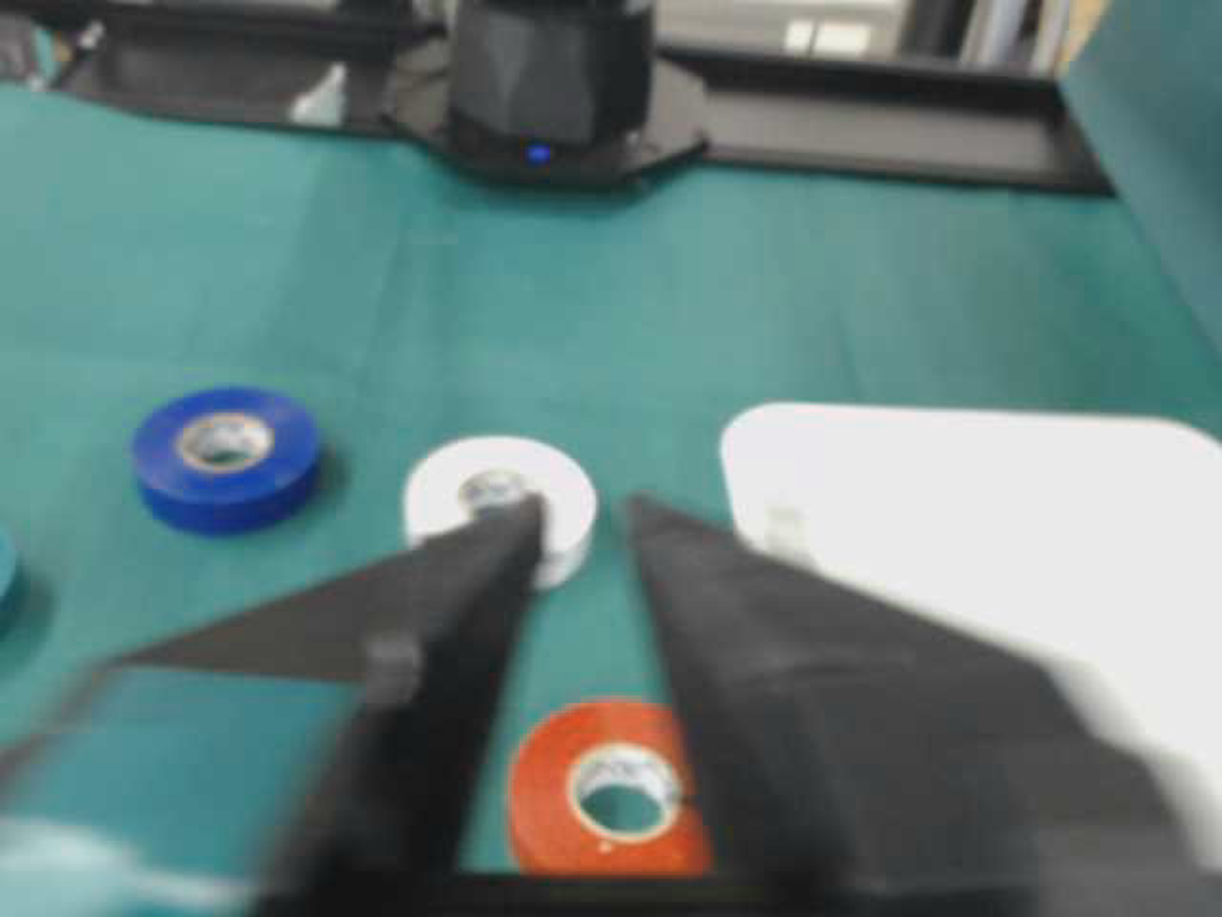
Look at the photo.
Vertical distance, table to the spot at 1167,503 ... 17mm
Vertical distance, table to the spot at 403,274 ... 0mm
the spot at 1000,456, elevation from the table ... 27mm
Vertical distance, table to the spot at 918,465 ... 22mm
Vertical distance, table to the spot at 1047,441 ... 32mm
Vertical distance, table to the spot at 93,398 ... 0mm
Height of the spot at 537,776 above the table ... 20mm
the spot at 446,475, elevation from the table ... 23mm
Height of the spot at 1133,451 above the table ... 27mm
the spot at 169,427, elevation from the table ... 18mm
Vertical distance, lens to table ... 352mm
